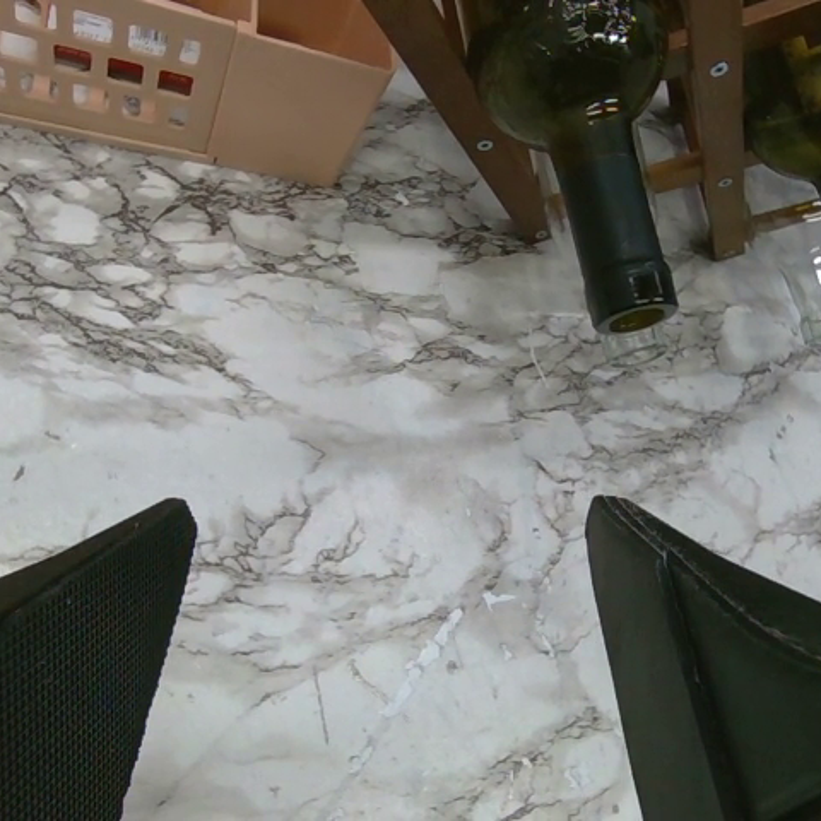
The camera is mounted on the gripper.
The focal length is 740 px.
**Question:** After going 14 centimetres forward, am I still short of the rack near (719, 103)? Answer yes or no.
**Answer:** yes

**Question:** distance left right from fingers to the rack near (719, 103)? Round it. Use a full sentence.
**Answer:** Seen from the wrist camera, the rack near (719, 103) is offset from the fingertips by 14 centimetres right.

